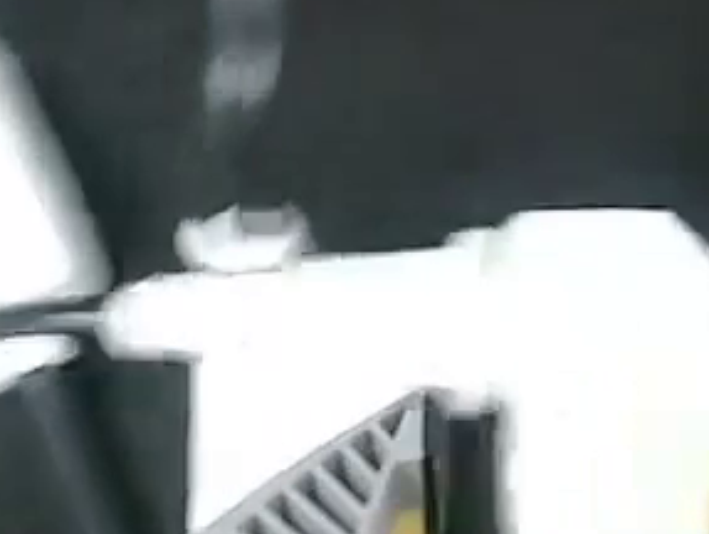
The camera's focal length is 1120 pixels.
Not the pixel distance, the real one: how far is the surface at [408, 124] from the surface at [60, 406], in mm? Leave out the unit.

69

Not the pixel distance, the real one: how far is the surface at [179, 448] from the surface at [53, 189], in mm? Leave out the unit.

43

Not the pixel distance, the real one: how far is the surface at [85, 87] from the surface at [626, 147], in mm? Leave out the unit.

88

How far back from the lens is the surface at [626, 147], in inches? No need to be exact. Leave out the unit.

7

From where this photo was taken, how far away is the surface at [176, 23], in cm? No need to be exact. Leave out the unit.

19

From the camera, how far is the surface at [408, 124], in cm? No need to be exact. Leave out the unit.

18

